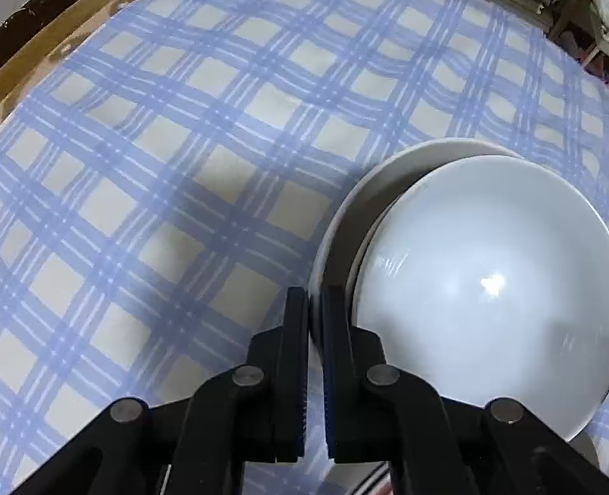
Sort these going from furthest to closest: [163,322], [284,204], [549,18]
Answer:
[549,18] > [284,204] > [163,322]

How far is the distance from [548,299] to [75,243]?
25.1 cm

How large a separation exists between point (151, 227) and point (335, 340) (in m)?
0.159

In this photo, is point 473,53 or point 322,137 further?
point 473,53

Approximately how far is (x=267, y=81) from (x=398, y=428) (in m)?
0.244

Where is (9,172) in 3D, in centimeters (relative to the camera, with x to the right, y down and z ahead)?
(-21.4, -4.5, 22.3)

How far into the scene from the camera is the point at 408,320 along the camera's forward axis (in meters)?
0.145

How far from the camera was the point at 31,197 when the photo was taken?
21.8 cm

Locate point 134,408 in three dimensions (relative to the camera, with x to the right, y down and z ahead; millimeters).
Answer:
(-34, 33, 70)

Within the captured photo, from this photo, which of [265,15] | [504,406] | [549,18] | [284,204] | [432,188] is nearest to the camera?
[504,406]

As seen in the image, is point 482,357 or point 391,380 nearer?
point 391,380

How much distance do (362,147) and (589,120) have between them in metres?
0.251

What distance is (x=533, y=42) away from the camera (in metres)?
0.326

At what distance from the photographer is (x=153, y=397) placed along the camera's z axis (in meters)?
0.192

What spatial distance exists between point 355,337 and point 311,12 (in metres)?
0.288

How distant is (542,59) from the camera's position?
319 millimetres

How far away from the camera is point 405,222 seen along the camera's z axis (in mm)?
137

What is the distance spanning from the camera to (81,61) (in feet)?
0.849

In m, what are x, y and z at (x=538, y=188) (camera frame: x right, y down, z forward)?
(0.093, -0.021, 0.137)

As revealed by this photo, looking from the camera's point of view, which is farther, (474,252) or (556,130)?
(556,130)

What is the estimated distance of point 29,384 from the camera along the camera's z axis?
0.180 m

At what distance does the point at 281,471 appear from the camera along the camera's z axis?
0.631 ft

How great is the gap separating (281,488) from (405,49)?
12.84 inches
